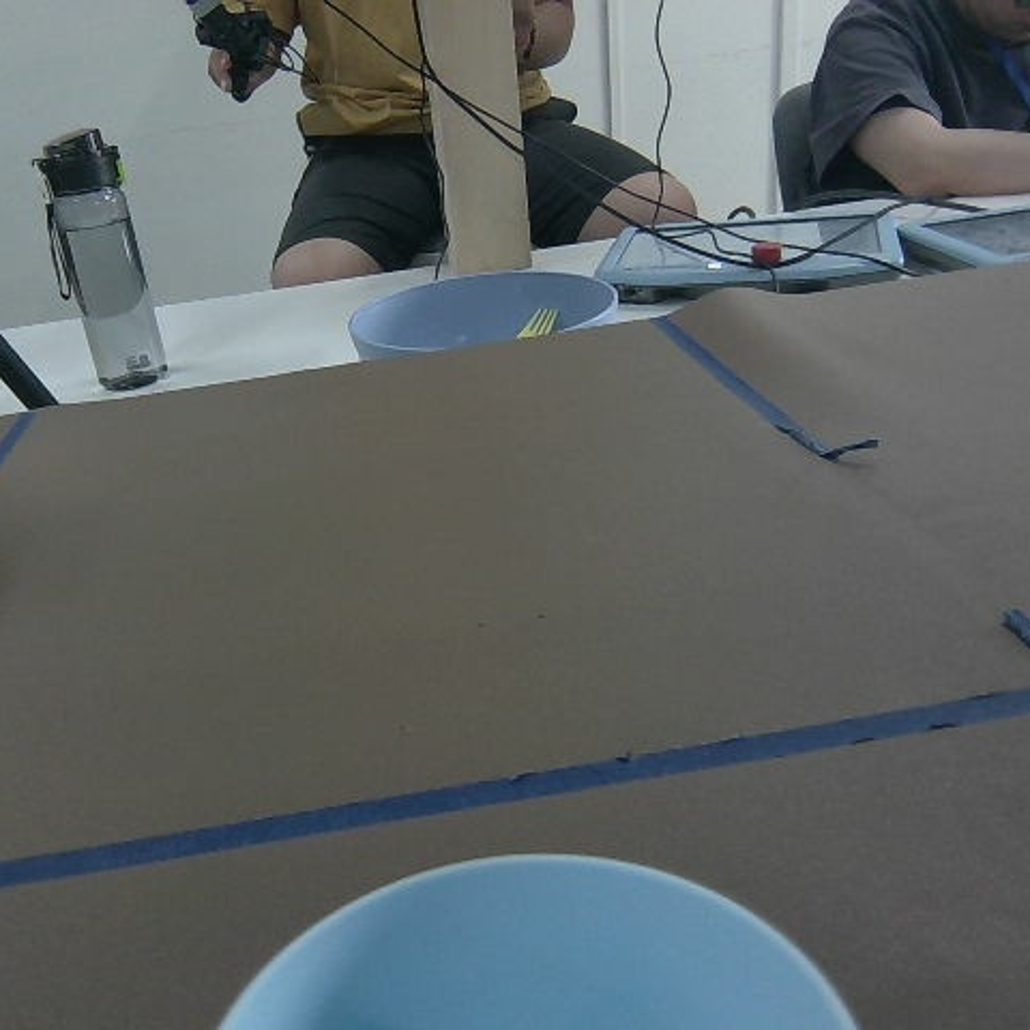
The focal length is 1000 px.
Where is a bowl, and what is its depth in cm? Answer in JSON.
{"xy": [466, 310], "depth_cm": 80.4}
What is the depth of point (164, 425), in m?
0.575
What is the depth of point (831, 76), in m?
1.399
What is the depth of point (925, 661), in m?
0.307
